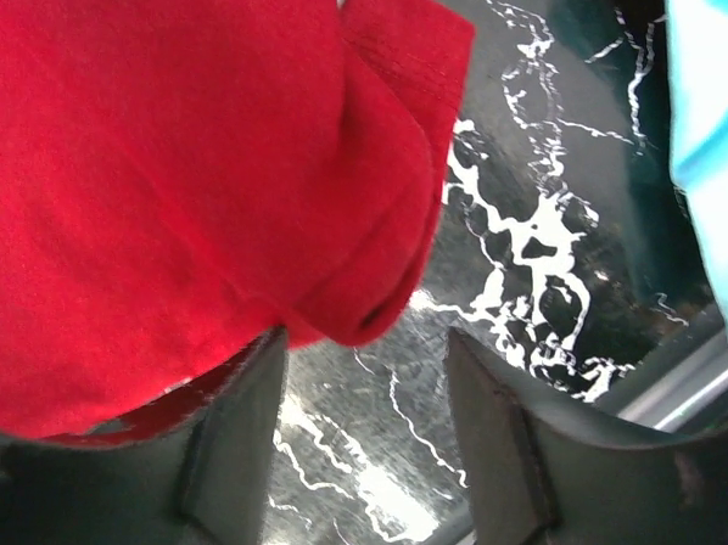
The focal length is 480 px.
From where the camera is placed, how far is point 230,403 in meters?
0.09

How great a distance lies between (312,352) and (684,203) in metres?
0.18

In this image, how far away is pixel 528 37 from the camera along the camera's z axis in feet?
0.57

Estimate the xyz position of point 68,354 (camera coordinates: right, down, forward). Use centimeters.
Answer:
(-10.6, 3.0, 17.1)

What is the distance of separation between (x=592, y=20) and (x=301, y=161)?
0.12 meters

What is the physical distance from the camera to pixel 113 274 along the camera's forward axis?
6.34 inches

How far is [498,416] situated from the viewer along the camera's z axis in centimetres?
9.5

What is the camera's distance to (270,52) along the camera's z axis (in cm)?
13.8

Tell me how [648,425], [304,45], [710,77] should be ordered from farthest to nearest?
1. [648,425]
2. [710,77]
3. [304,45]

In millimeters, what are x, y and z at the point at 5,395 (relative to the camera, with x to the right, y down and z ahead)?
(-130, 45, 172)

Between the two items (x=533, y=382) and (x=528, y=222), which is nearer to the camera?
(x=533, y=382)

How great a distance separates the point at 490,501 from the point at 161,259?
12.6cm

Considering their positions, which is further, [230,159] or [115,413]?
[115,413]

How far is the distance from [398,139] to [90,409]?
0.491 ft

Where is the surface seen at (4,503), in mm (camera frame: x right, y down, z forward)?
(-32, 20, 42)

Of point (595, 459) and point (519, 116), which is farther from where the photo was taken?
point (519, 116)

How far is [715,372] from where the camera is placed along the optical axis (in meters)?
0.24

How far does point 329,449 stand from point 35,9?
0.19 meters

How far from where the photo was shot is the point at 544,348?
21.8 cm

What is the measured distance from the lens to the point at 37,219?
0.498 ft

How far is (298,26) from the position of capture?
13.8 centimetres

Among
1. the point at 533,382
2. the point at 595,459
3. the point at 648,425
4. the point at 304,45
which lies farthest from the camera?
the point at 648,425
